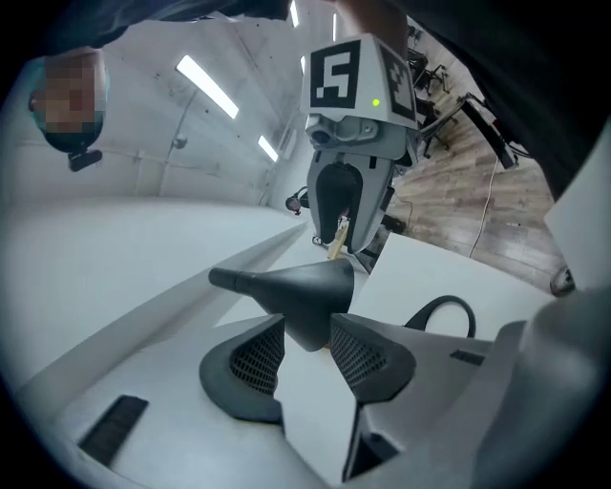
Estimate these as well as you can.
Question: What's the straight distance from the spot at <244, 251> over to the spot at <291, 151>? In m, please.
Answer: Somewhere around 4.773 m.

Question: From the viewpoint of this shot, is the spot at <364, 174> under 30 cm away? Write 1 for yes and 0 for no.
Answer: 1

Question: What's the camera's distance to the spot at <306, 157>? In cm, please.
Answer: 449.0 cm or so.

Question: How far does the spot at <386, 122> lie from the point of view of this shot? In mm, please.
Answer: 82 mm, roughly.

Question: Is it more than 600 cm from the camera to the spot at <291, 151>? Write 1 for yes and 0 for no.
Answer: 0

